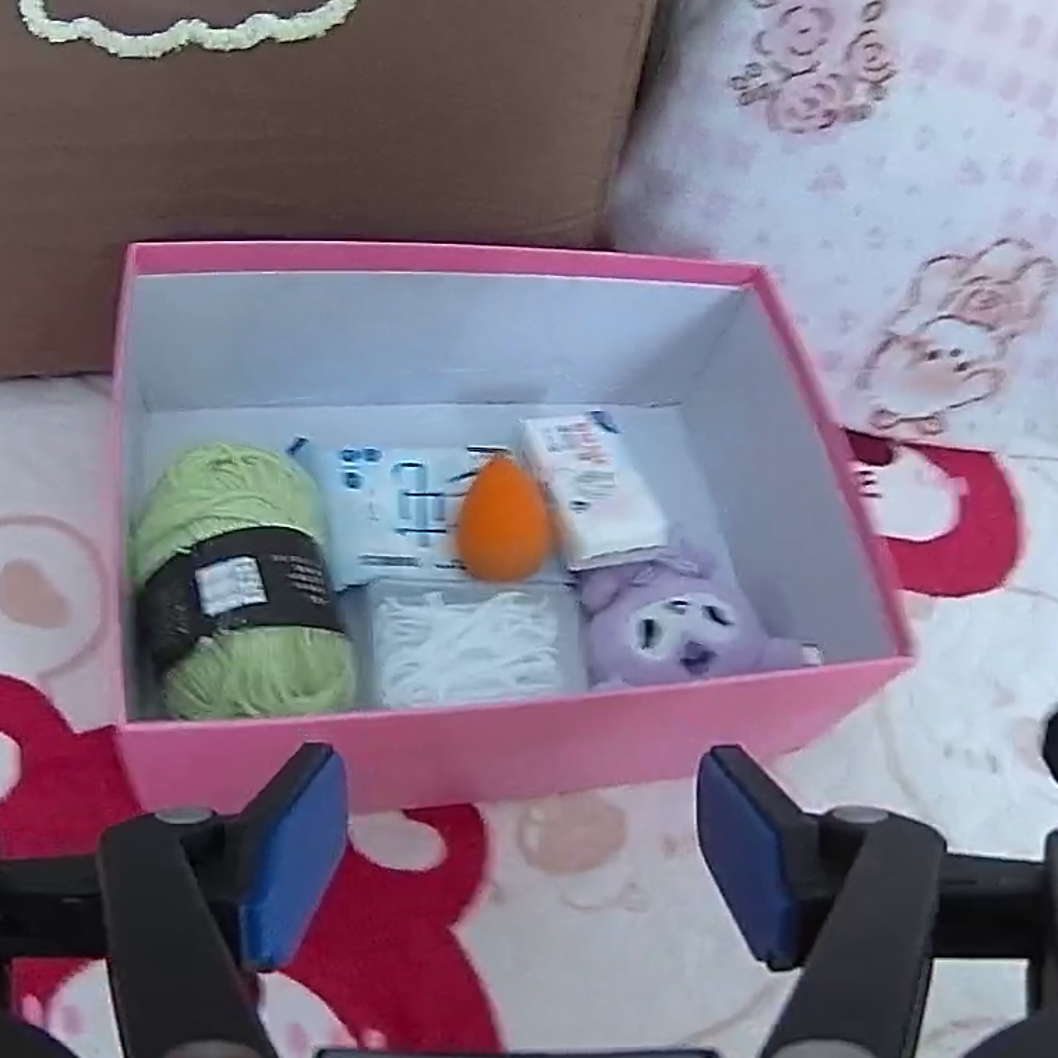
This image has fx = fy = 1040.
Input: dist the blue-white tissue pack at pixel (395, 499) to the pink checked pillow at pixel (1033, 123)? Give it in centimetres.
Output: 36.8 cm
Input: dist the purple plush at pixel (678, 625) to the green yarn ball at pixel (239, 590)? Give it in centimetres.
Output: 18.7 cm
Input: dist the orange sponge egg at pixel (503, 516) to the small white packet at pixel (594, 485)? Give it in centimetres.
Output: 4.6 cm
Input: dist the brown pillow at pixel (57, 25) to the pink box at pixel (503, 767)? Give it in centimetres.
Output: 33.7 cm
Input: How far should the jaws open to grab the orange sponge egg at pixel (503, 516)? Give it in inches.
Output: 1.7 in
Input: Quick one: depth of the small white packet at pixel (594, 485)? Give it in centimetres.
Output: 45.6 cm
